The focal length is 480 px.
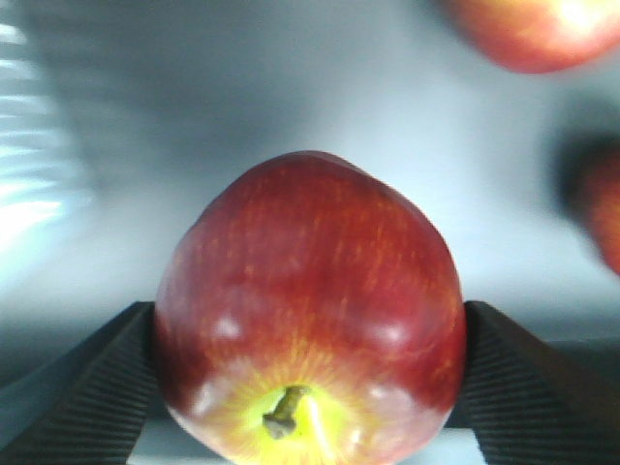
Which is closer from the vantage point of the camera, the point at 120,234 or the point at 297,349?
the point at 297,349

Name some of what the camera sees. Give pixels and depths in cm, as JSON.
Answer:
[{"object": "red apple", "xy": [311, 291], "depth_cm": 8.9}]

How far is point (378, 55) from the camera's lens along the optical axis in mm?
208

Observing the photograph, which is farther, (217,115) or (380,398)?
(217,115)

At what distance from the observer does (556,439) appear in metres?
0.08

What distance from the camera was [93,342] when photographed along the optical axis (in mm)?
94

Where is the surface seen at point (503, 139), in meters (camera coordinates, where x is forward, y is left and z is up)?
(0.218, -0.088, 0.037)

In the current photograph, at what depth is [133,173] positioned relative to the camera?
0.23 m

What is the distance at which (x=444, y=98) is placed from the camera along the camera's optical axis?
21.3 centimetres

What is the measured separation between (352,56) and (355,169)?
11.0 cm

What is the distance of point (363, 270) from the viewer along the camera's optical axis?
3.61 inches

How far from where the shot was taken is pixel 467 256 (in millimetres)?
237

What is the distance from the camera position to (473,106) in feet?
0.70

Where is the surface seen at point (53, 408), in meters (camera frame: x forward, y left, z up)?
(0.073, 0.038, -0.028)

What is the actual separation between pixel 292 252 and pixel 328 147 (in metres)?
0.14

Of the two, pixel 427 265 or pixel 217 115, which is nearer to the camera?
pixel 427 265

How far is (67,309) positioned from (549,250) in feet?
0.80

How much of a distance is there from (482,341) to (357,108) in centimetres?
13.3
